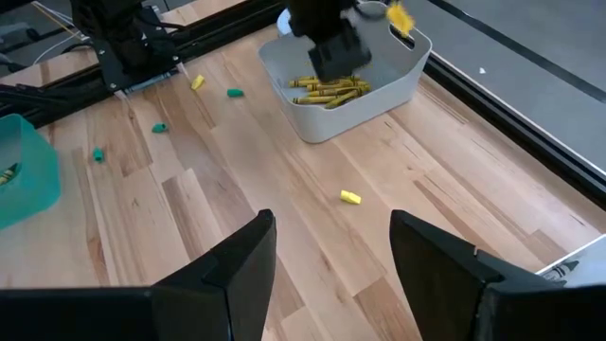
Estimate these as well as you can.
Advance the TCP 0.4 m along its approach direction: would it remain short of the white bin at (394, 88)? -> Nope
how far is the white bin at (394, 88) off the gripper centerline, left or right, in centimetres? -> Right 9.9 cm
